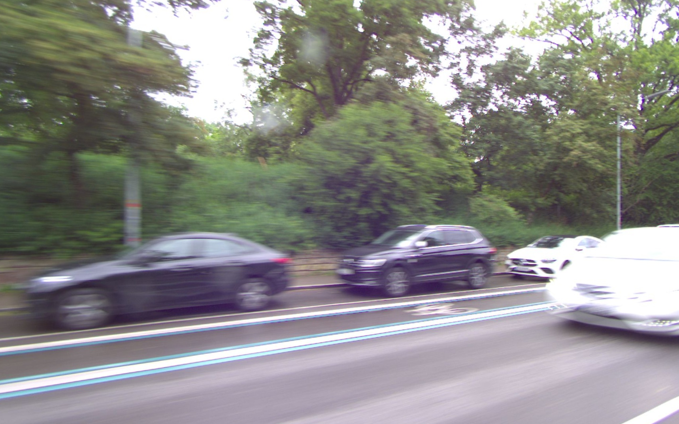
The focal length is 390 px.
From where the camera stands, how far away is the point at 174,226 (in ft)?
34.4

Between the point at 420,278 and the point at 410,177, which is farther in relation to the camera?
the point at 410,177

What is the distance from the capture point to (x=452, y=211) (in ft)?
61.0

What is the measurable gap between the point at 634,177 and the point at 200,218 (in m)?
29.4

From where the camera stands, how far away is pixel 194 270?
674 cm

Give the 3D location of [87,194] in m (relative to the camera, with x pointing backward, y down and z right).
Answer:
(-12.18, -0.54, -7.89)

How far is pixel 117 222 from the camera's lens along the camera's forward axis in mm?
9413

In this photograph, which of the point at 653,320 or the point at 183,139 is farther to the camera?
the point at 183,139

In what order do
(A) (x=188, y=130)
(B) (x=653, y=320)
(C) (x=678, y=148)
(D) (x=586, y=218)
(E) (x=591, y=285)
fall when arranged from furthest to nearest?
(C) (x=678, y=148) > (D) (x=586, y=218) > (A) (x=188, y=130) > (E) (x=591, y=285) > (B) (x=653, y=320)

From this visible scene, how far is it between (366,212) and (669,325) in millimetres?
8246

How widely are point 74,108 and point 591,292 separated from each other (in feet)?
39.4

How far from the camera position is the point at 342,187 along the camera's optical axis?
41.0ft

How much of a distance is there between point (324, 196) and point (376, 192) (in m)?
2.12

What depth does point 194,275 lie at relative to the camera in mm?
6707

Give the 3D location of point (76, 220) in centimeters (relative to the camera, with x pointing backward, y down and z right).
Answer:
(-918, 21, -620)

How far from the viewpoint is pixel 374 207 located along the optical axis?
13.2 meters

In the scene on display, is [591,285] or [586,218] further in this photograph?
[586,218]

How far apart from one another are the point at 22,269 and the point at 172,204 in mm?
3757

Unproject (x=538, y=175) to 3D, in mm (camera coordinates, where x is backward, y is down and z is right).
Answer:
(-20324, -1852, 10389)

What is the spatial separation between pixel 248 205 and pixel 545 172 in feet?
59.8

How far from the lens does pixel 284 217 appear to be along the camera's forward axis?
1307cm

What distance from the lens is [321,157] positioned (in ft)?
41.7

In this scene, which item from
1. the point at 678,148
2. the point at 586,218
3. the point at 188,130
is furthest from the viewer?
the point at 678,148
